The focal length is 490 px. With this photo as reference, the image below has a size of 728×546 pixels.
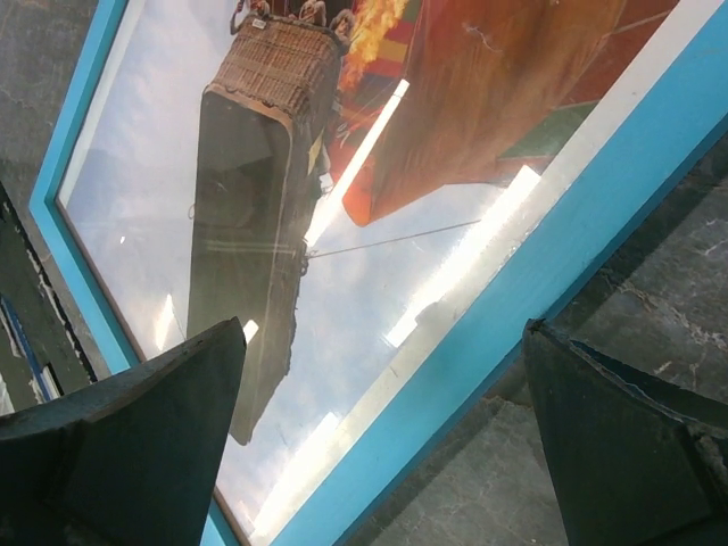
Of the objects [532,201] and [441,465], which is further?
[441,465]

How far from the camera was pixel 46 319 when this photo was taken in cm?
40.7

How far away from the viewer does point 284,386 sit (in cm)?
22.4

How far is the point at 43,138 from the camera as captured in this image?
0.41 meters

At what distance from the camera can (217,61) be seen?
259 mm

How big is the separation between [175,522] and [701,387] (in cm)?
14.4

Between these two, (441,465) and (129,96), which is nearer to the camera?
(441,465)

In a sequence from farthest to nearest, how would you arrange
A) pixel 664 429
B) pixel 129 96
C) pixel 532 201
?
pixel 129 96 → pixel 532 201 → pixel 664 429

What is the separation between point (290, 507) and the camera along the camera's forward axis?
0.727ft

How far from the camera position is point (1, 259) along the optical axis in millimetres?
463

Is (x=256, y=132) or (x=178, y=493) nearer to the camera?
(x=178, y=493)

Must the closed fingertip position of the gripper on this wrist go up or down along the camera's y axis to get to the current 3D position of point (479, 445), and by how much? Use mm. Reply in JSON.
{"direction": "down", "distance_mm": 47}

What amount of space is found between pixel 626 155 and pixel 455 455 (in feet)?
0.40

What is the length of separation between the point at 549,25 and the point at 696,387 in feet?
0.40

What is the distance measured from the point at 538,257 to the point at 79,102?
0.33m

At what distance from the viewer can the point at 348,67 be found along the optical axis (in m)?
0.20

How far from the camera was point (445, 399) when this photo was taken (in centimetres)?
16.8

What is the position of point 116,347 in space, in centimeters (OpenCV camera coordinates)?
(-15.0, 4.5, 30.4)

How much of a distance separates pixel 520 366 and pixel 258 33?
195mm

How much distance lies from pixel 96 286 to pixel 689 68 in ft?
1.12

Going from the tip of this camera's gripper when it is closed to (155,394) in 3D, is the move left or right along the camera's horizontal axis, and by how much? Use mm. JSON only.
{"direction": "left", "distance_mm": 45}

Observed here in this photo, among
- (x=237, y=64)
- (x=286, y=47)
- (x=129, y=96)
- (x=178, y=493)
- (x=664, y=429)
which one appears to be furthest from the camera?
(x=129, y=96)

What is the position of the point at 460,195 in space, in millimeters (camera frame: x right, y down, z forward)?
(34, -27, 172)

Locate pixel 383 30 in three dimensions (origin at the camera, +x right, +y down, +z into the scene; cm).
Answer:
(0.8, -9.7, 19.5)

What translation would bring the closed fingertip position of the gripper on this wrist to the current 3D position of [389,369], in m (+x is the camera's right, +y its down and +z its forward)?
(0.005, 0.020, 0.040)

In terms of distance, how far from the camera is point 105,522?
78mm

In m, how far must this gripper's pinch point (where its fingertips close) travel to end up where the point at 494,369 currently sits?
0.04
